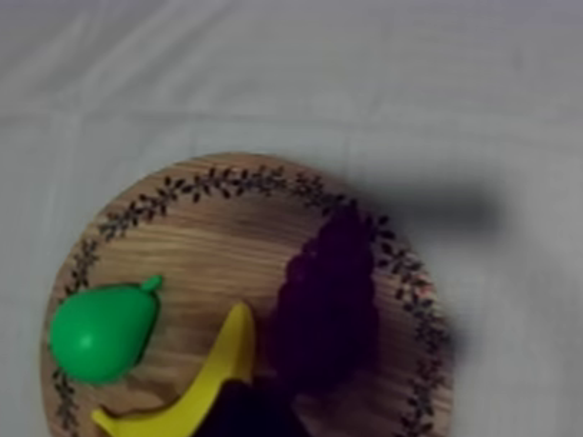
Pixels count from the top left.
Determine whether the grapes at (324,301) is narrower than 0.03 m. no
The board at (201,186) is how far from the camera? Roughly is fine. 0.39 m
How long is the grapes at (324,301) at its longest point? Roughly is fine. 0.09 m
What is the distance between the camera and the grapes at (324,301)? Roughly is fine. 0.33 m
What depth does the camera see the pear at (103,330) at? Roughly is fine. 0.36 m
